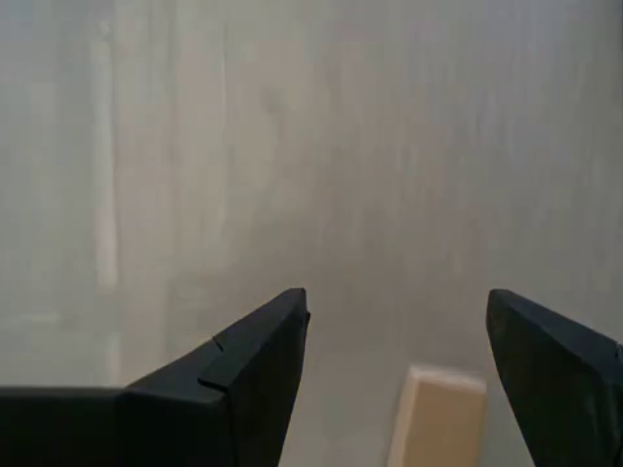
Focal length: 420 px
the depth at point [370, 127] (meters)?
0.16 m
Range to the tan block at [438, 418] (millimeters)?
148 mm
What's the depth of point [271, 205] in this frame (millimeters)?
161 mm
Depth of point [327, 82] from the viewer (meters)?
0.16 m
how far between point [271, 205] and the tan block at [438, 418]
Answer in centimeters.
10 cm
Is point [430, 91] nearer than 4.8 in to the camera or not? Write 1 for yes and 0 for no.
0
